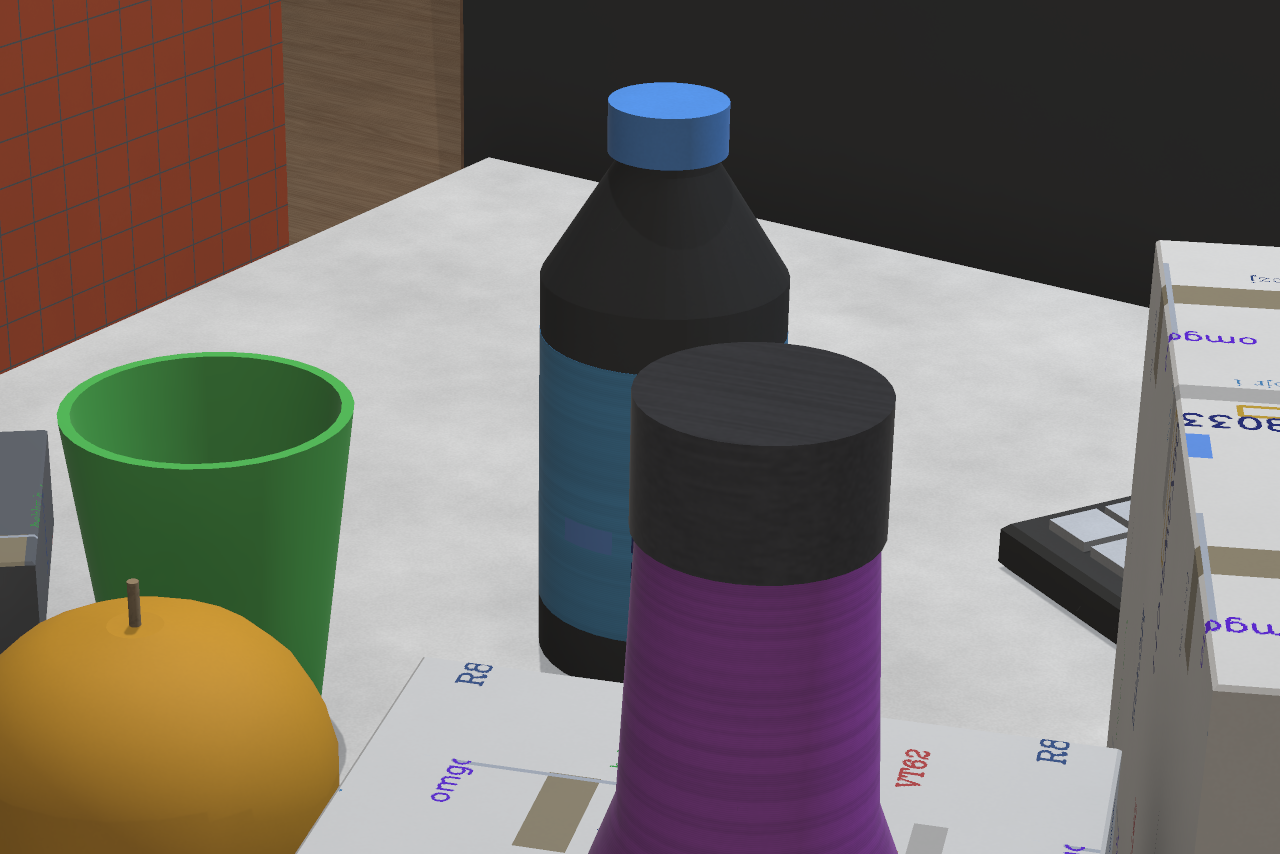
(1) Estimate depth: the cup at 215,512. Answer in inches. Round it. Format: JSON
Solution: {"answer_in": 26}
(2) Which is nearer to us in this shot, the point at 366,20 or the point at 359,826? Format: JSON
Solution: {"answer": "point at 359,826"}
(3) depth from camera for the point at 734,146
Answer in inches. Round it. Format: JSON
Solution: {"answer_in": 42}
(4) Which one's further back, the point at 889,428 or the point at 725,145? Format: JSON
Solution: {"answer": "point at 725,145"}
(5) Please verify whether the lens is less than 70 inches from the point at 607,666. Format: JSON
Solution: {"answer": true}
